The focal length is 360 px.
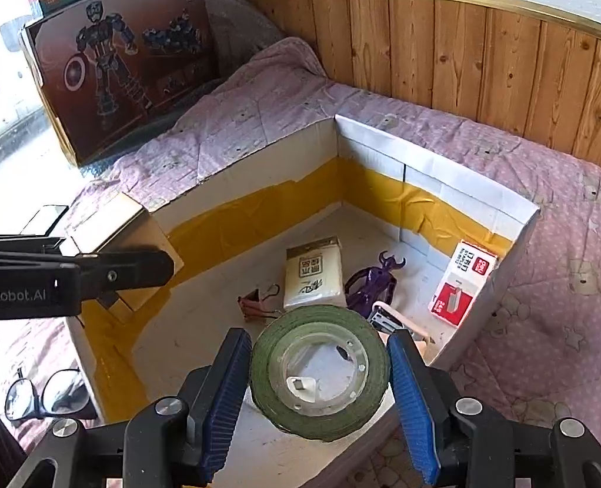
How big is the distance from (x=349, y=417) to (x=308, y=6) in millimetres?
772

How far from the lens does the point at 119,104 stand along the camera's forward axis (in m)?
0.67

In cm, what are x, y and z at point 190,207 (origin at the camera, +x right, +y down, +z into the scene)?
(-9.2, -3.0, 29.2)

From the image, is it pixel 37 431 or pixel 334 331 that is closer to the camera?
pixel 334 331

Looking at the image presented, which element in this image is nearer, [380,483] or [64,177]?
[380,483]

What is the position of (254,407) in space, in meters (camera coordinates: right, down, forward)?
(-0.038, 0.132, 0.270)

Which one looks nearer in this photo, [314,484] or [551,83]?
[314,484]

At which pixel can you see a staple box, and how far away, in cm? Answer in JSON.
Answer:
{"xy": [463, 283], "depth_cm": 28.6}

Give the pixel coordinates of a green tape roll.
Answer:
(319, 371)

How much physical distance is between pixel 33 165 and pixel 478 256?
3.168 ft

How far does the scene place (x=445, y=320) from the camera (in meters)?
0.29

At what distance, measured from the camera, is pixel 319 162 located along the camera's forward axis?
1.214 feet

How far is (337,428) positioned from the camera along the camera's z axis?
105 millimetres

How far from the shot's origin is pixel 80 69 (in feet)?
1.84

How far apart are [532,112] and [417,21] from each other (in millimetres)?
248

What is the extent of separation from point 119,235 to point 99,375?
101mm

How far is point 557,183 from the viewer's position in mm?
416

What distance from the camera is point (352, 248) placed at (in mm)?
377

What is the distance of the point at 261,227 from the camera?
0.36 m
